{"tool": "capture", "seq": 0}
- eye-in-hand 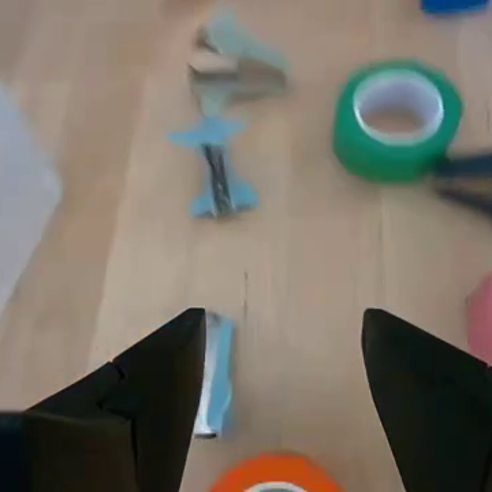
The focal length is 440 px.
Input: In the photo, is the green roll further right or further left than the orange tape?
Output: right
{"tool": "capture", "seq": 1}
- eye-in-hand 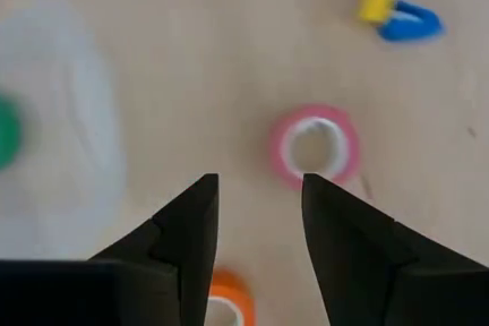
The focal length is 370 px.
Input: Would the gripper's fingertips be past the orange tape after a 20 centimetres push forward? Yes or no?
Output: yes
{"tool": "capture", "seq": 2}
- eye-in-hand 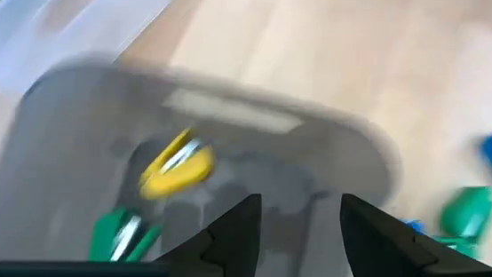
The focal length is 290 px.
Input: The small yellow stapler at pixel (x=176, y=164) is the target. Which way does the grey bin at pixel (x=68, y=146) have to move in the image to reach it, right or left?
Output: right
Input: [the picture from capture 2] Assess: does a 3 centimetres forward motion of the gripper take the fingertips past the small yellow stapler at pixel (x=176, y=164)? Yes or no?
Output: no
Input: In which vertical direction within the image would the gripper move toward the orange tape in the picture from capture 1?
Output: down
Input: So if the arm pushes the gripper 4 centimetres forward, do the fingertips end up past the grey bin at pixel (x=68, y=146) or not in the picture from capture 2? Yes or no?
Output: no
